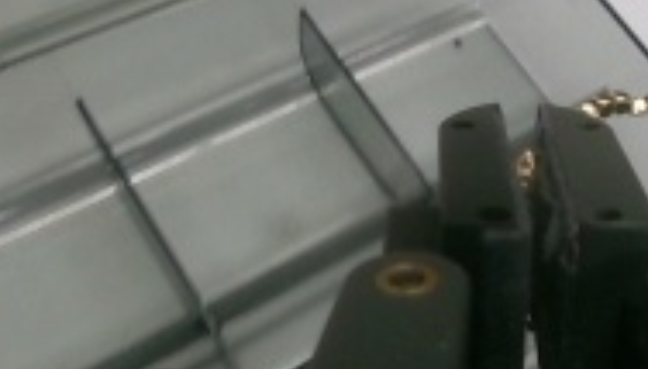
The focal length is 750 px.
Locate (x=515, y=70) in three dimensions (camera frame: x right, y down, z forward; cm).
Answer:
(5.8, -3.4, 22.3)

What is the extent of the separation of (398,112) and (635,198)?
0.427 ft

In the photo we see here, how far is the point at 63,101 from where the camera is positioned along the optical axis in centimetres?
19.2

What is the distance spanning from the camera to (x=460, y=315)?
0.242 feet

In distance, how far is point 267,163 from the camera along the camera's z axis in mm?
205

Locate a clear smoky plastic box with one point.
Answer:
(77,205)

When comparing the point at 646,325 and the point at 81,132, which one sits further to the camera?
the point at 81,132

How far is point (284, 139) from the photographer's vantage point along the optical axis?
20.9 cm

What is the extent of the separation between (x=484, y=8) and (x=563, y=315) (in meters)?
0.16

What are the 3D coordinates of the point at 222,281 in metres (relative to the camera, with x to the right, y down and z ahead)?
(-0.024, 0.024, 0.189)

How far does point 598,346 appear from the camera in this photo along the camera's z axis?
83mm

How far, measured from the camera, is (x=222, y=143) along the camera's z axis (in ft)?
0.68

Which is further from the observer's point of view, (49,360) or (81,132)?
(81,132)

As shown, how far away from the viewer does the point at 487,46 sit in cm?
22.6

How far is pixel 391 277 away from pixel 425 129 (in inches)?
5.25

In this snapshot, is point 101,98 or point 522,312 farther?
point 101,98

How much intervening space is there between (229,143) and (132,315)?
0.05 meters

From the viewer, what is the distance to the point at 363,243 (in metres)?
0.20
